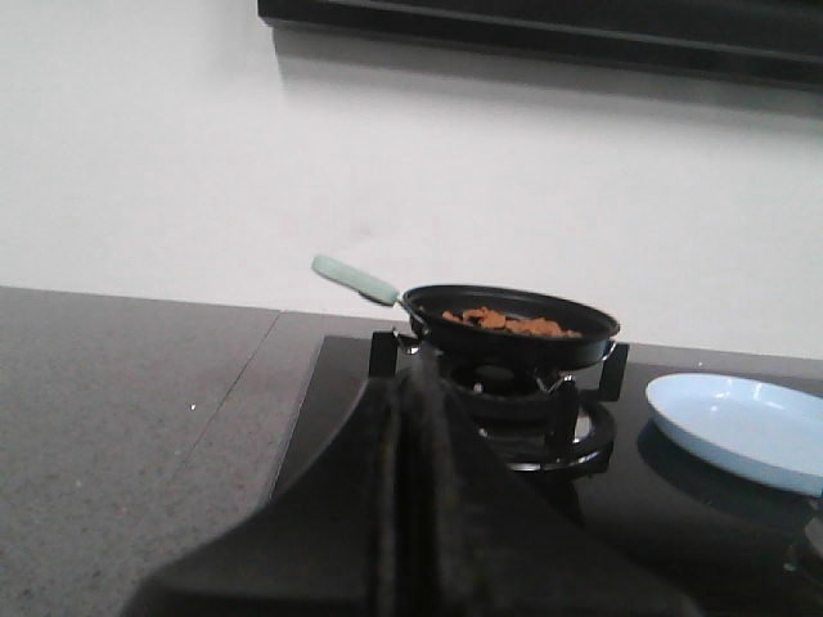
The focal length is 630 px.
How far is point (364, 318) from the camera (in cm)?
75.8
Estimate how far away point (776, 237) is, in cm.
76.0
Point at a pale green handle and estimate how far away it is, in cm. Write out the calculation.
Location: (356, 278)
Edges: (312, 259), (398, 301)
Span in pixels = sqrt((398 - 312)**2 + (301 - 259)**2) = 96 px
Real span ~ 6.5 cm
Depth = focal length * real span / span in pixels = 630 * 6.5 / 96 = 42.7 cm
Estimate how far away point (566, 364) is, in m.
0.42
